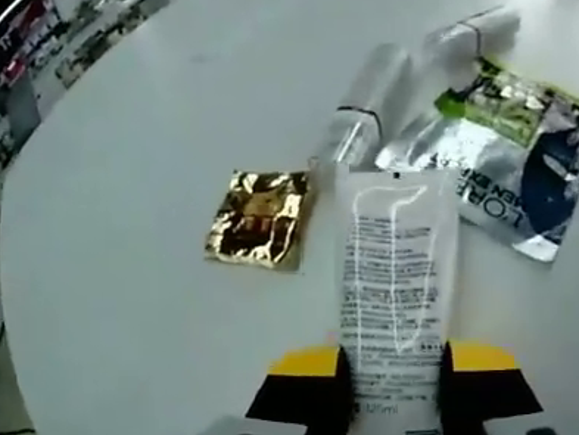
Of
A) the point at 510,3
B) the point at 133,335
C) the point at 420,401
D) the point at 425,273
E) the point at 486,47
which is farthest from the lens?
the point at 510,3

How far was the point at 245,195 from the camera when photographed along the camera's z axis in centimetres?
20.2

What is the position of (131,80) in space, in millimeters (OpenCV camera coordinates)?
(-266, -204, 417)

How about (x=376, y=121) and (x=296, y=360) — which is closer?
(x=296, y=360)

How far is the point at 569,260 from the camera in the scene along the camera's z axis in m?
0.111

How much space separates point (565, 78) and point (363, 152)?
20.4 cm

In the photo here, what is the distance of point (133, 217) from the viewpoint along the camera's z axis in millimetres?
234

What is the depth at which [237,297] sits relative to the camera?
0.551 feet

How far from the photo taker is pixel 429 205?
118mm

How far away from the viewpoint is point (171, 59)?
0.397 meters

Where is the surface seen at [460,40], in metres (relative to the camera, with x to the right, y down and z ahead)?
(0.127, -0.145, 0.193)

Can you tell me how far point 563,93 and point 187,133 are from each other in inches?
12.70

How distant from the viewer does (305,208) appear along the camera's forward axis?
18.2cm

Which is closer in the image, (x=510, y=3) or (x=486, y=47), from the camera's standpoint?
(x=486, y=47)

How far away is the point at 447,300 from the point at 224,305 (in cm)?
11.7

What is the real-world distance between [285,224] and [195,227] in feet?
0.219

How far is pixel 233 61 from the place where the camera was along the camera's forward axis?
31.8 cm
